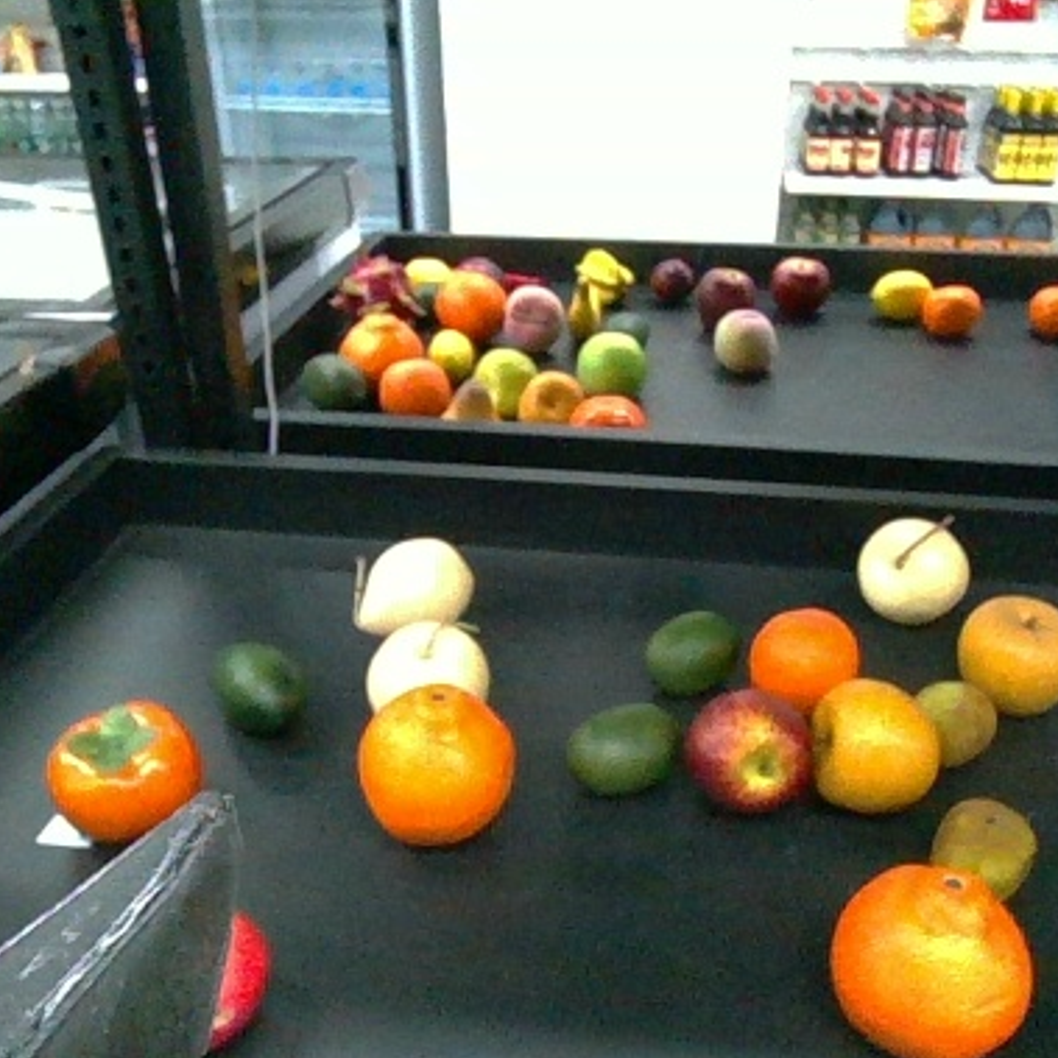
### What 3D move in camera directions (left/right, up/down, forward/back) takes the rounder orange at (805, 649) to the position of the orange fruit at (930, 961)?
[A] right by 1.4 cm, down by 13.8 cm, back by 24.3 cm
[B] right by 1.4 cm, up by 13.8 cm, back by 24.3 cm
[A]

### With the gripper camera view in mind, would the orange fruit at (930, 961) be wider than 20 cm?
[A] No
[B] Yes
[A]

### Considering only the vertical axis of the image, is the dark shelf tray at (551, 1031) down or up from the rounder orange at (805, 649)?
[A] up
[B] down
[B]

